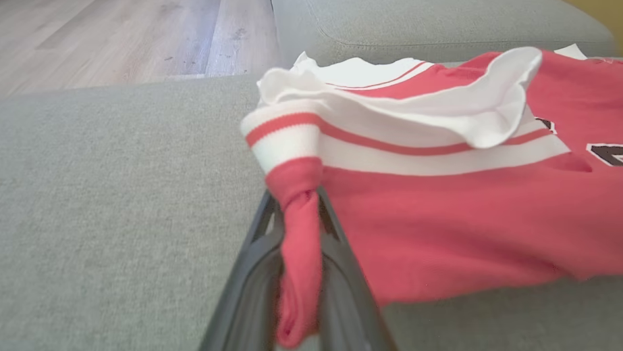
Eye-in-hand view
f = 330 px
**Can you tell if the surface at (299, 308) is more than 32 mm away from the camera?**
yes

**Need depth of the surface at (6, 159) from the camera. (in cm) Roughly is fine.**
22 cm

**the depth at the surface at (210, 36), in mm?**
1377 mm

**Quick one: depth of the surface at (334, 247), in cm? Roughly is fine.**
8 cm

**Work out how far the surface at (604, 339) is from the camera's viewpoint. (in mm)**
140 mm

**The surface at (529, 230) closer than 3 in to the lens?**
no

